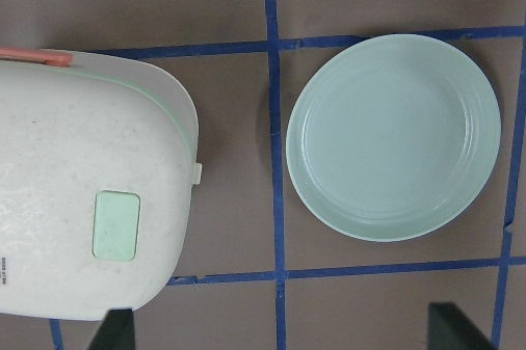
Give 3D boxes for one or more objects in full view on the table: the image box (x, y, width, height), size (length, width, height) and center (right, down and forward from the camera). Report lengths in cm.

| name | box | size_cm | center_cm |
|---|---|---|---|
| light green plate | [286, 34, 215, 207] | [19.5, 19.5, 1.8] | [12.2, -3.3, 46.9] |

